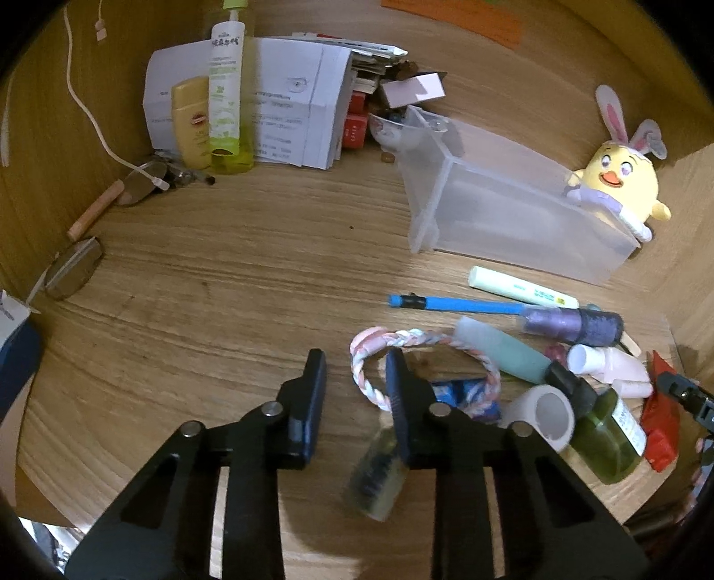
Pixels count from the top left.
From where the camera is, is the tape roll at column 546, row 415 the more distant one compared to the blue pen at column 459, row 304? Write 1 for yes and 0 for no.
0
Report the depth value at pixel column 544, row 455. Round it.
~5cm.
Give me the direct distance from the blue pen at column 459, row 304 to the highlighter at column 517, row 285. Round it.
~5cm.
In the actual world, pixel column 344, row 434 is how far from pixel column 142, row 234? Round it.
~21cm.
how far away is the purple glitter bottle at column 570, row 323 from the camera in this shot
Round it.
~14cm.
Pixel column 142, row 234 vs pixel column 324, row 112: is the first one farther from the camera? Write 1 for yes and 0 for no.
0
